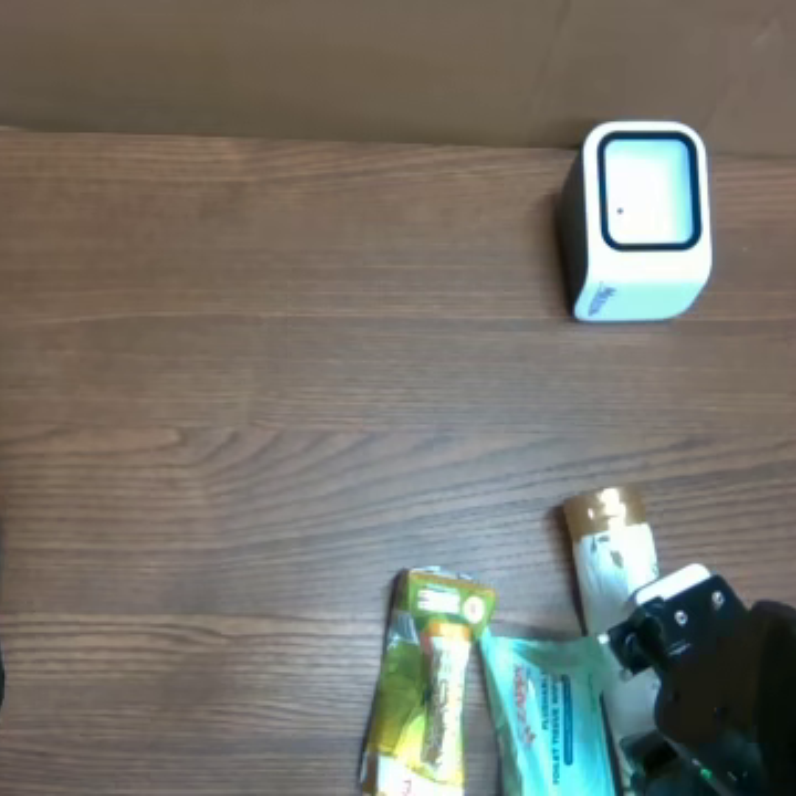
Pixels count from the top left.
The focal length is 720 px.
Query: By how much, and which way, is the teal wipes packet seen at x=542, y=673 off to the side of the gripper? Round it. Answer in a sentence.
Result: I need to move sideways to line up with the teal wipes packet seen at x=542, y=673, and the move is 10 cm to the right.
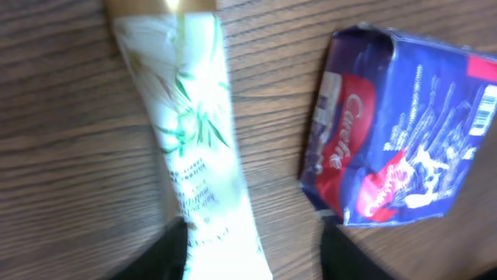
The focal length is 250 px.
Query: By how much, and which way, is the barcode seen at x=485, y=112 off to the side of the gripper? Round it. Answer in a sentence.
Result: I need to move sideways to line up with the barcode seen at x=485, y=112, and the move is 15 cm to the right.
